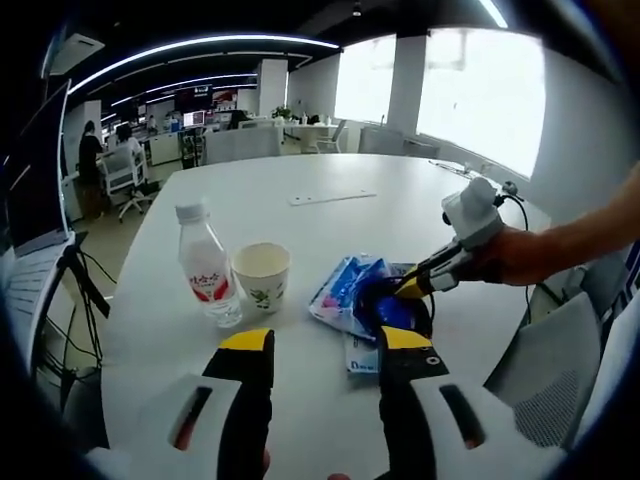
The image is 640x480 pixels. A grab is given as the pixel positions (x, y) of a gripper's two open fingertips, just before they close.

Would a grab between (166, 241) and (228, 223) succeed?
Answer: Yes

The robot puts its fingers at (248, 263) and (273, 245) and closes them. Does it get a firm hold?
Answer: No

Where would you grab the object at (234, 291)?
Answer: [[164, 236], [229, 219]]

